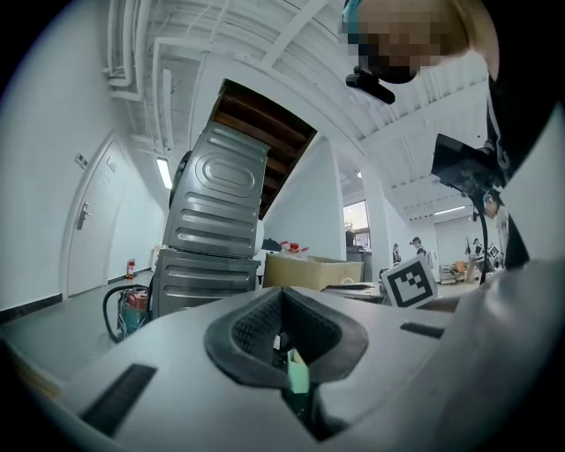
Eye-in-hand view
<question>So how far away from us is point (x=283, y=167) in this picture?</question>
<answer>Roughly 184.9 cm from the viewpoint.</answer>
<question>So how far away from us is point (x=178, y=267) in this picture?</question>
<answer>Roughly 50.1 cm from the viewpoint.</answer>
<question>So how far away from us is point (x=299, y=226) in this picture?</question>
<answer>Roughly 167.8 cm from the viewpoint.</answer>
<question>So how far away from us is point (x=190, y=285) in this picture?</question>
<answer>Roughly 51.4 cm from the viewpoint.</answer>
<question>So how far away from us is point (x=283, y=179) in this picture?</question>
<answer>Roughly 192.2 cm from the viewpoint.</answer>
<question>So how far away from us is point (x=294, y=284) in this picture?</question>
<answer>Roughly 73.6 cm from the viewpoint.</answer>
